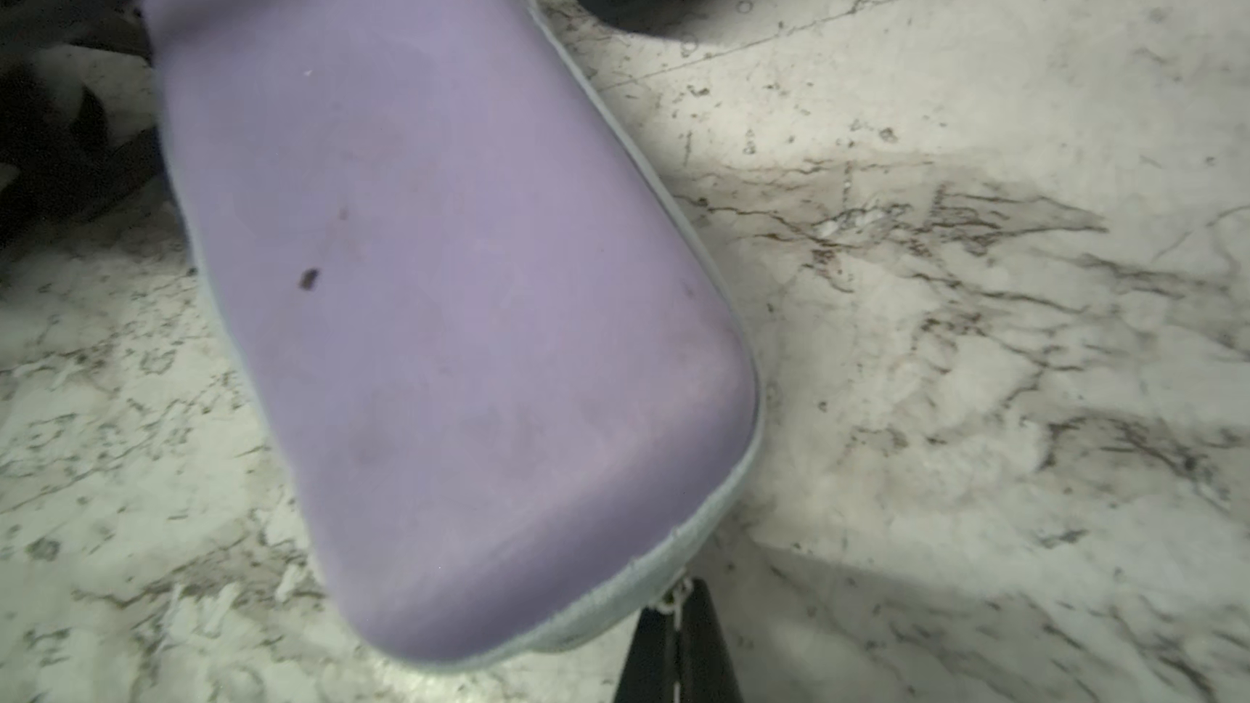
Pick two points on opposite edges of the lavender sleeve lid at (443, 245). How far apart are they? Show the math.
Real span ≈ 8.3 cm
Endpoints: (227, 332), (637, 168)
Apparent span = √((637 - 227)² + (332 - 168)²) = 442 px
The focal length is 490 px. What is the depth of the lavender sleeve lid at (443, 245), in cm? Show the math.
Depth = focal length × real span / apparent span = 490 × 8.3 / 442 = 9.2 cm
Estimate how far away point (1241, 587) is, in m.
0.098
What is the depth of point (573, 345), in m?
0.081
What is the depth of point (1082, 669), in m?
0.097
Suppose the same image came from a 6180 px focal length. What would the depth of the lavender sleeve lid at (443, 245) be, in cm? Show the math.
Depth = focal length × real span / apparent span = 6180 × 8.3 / 442 = 116.0 cm
